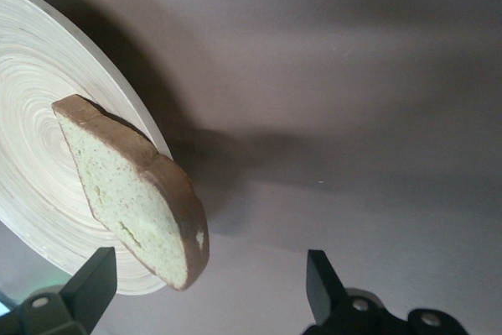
How far in front of the end effector tip, along its axis, is the dark crust? Round it. about 3 cm
Which one is closer to the fingertips here, the light-wood plate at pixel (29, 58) or the bread? the bread
Move the end effector until it points at the dark crust — how far in each direction, sideways and vertical? Round it. 3 cm left; 4 cm up
